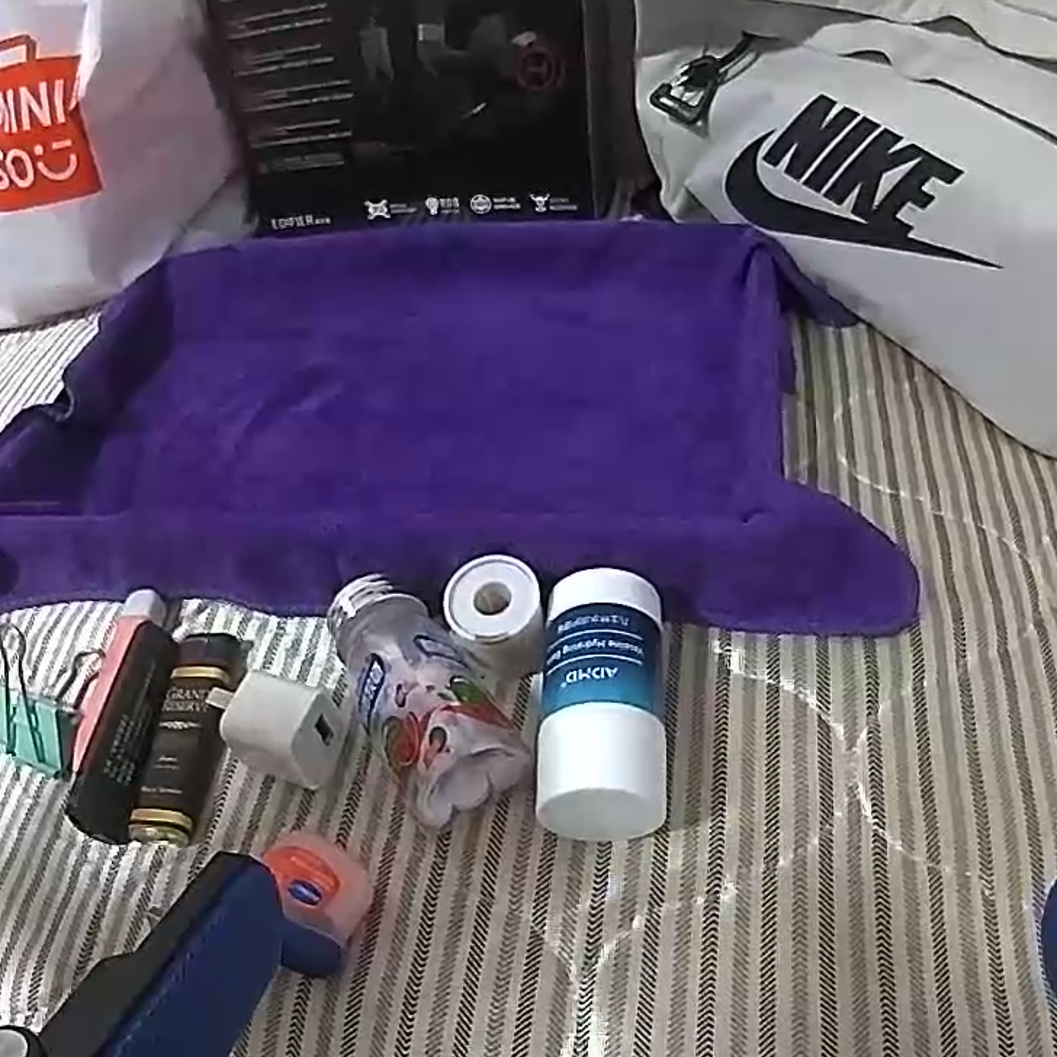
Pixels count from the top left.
From this photo, how wide is the blue label at <601, 651> in m? Number only.
Answer: 0.033
